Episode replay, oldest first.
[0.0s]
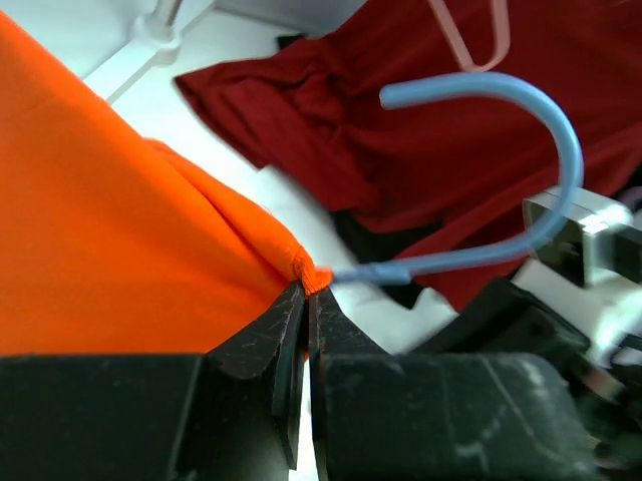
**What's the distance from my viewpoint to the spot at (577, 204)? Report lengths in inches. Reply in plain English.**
As far as I can tell, the spot at (577, 204) is 7.5 inches from the camera.

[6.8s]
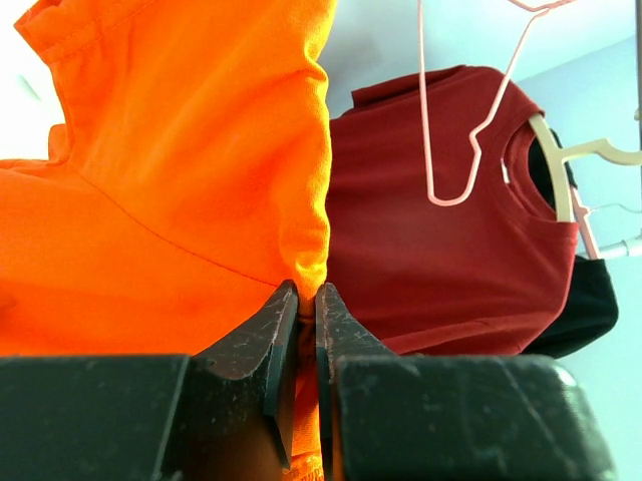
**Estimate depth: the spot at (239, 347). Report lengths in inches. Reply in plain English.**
The camera sees the spot at (239, 347) at a depth of 3.3 inches.

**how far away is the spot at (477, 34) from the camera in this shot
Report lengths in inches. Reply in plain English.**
The image puts the spot at (477, 34) at a depth of 27.0 inches.

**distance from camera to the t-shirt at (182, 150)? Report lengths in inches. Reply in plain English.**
The t-shirt at (182, 150) appears at a camera distance of 6.3 inches.

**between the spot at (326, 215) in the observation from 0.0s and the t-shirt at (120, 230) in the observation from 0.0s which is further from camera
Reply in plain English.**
Between the spot at (326, 215) in the observation from 0.0s and the t-shirt at (120, 230) in the observation from 0.0s, the greater distance from the camera belongs to the spot at (326, 215) in the observation from 0.0s.

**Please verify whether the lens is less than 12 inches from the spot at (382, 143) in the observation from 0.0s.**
nope

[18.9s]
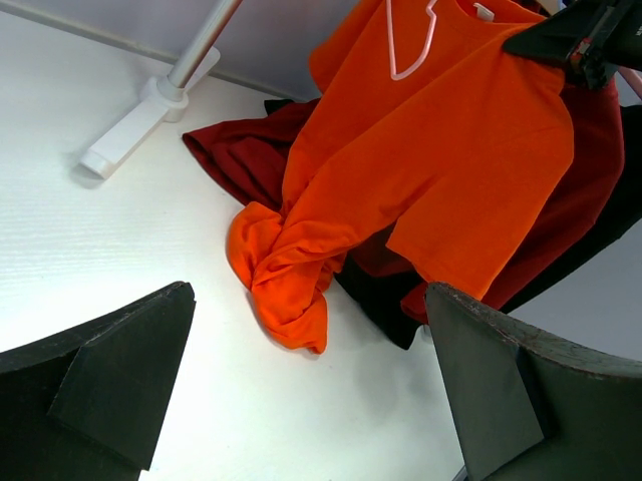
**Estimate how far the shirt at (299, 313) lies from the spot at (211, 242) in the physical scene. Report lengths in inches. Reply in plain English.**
The estimated distance from the shirt at (299, 313) to the spot at (211, 242) is 5.3 inches.

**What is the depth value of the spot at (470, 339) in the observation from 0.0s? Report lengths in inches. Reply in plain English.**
The depth at the spot at (470, 339) in the observation from 0.0s is 7.9 inches.

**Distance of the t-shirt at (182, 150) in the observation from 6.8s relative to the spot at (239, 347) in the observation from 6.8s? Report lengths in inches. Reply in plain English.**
The spot at (239, 347) in the observation from 6.8s and the t-shirt at (182, 150) in the observation from 6.8s sit about 4.1 inches from each other.

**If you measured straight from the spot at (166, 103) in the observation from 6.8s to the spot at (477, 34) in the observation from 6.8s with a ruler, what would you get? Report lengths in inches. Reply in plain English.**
The actual distance between the spot at (166, 103) in the observation from 6.8s and the spot at (477, 34) in the observation from 6.8s is close to 27.3 inches.

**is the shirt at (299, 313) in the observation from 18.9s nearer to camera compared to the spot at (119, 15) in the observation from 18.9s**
yep

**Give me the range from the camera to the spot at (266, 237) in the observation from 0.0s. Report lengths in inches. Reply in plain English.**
Seen from the camera, the spot at (266, 237) in the observation from 0.0s lies at a depth of 6.5 inches.

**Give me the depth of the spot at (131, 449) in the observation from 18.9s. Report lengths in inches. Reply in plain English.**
The camera is separated from the spot at (131, 449) in the observation from 18.9s by 4.1 inches.

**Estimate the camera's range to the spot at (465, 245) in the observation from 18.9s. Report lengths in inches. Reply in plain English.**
The distance from the camera to the spot at (465, 245) in the observation from 18.9s is 16.3 inches.

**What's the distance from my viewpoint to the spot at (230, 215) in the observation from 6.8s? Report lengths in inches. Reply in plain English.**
The z-distance from the camera to the spot at (230, 215) in the observation from 6.8s is 6.3 inches.

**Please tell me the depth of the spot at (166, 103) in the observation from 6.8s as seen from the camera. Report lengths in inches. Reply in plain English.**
The distance from the camera to the spot at (166, 103) in the observation from 6.8s comes out to 6.6 inches.

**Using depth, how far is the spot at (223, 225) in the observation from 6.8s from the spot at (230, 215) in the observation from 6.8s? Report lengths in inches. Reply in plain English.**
The Euclidean distance from the spot at (223, 225) in the observation from 6.8s to the spot at (230, 215) in the observation from 6.8s measures 0.2 inches.

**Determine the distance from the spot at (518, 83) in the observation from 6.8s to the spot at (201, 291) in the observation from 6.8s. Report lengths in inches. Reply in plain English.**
The real-world distance between the spot at (518, 83) in the observation from 6.8s and the spot at (201, 291) in the observation from 6.8s is approximately 34.6 inches.

